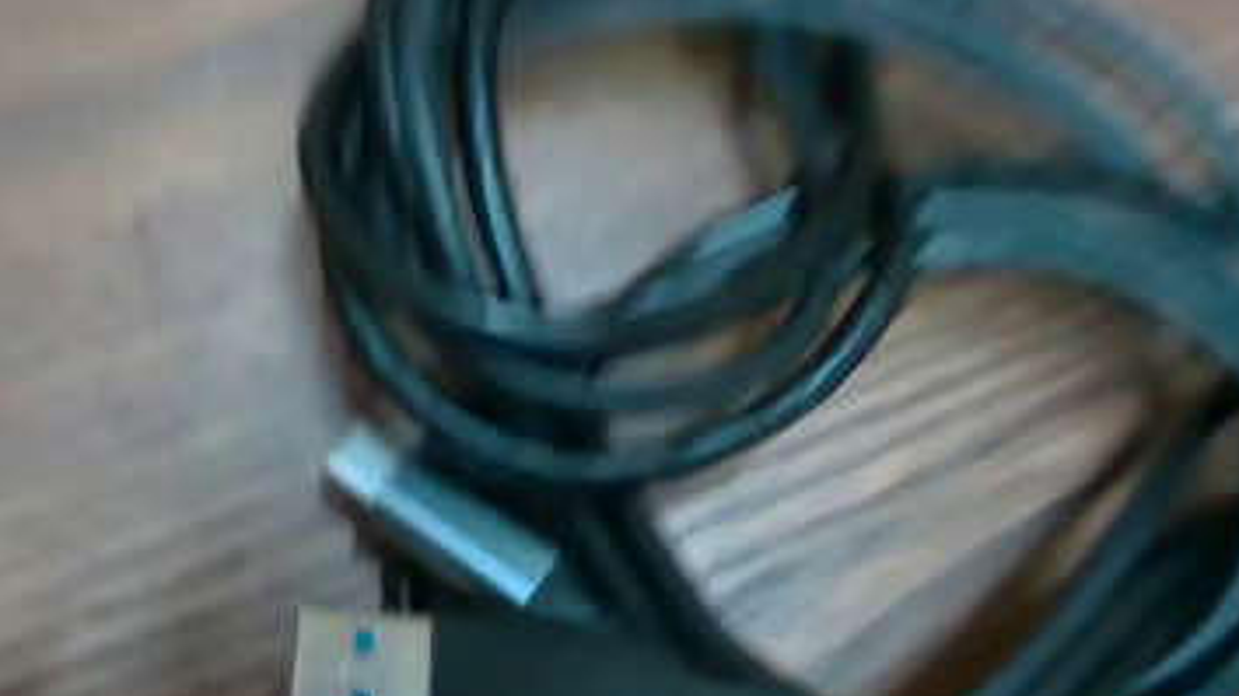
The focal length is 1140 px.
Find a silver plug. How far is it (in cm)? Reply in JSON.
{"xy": [442, 522], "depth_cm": 12.6}
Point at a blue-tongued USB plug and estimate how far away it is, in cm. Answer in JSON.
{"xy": [365, 680], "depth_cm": 11.3}
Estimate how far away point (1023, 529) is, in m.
0.15
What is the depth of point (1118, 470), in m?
0.15
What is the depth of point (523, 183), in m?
0.15
